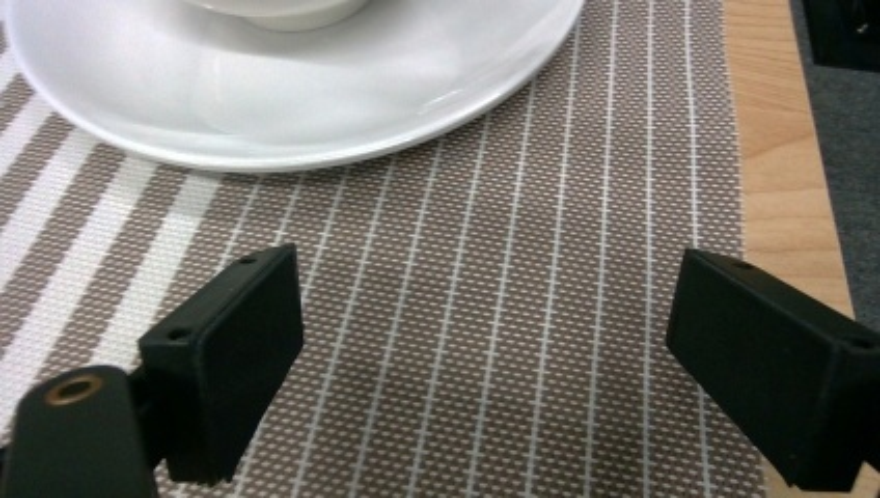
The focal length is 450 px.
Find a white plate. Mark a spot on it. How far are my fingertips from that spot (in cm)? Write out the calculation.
Where the fingertips would meet: at (475, 275), depth ≈ 11.2 cm
White plate: at (312, 102), depth ≈ 14.6 cm
Ahead = object depth − fingertip depth = 14.6 − 11.2 = 3.4 cm
Right of the fingertips ≈ -5.0 cm
Down from the fingertips ≈ -5.4 cm
Straight-line distance = √(ahead² + right² + down²) = √(3.4² + (-5.0)² + (-5.4)²) = 8.1 cm
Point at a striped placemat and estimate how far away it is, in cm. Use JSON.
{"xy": [499, 343], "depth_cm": 11.4}
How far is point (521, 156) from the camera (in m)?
0.138
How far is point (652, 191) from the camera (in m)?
0.132
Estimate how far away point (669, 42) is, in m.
0.158
